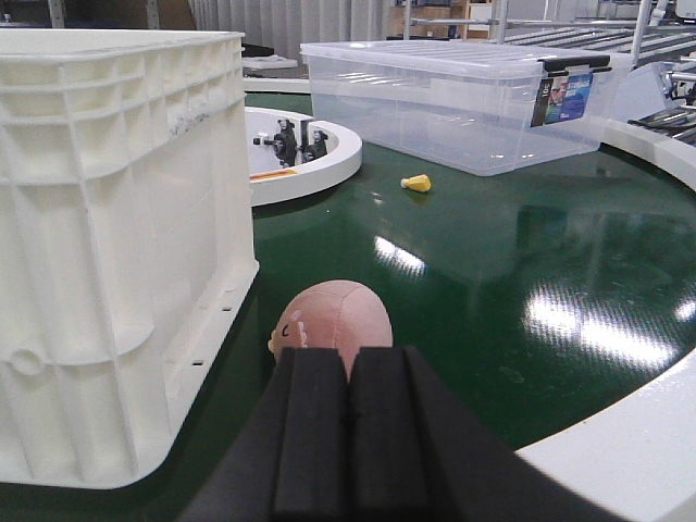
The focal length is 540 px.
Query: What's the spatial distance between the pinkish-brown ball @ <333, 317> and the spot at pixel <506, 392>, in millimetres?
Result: My estimate is 136 millimetres.
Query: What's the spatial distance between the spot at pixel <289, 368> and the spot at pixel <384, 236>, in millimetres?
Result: My estimate is 536 millimetres.
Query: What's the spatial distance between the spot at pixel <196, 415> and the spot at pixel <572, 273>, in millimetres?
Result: My estimate is 386 millimetres.
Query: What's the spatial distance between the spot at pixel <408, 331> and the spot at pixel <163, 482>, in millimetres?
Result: My estimate is 218 millimetres.
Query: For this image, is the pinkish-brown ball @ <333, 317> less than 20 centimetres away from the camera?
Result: nope
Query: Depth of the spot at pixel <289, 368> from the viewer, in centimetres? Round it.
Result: 10 centimetres from the camera.
